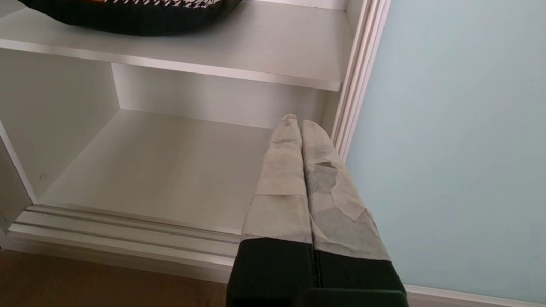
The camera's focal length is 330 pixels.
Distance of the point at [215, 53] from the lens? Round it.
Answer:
approximately 25 inches
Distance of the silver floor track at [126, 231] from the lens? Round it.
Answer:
approximately 33 inches
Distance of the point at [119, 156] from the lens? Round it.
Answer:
approximately 41 inches
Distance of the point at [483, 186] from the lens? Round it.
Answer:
approximately 22 inches
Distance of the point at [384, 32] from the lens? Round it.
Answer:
approximately 17 inches
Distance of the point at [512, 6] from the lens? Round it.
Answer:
approximately 16 inches
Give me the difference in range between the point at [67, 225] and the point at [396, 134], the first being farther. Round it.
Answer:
approximately 12 inches
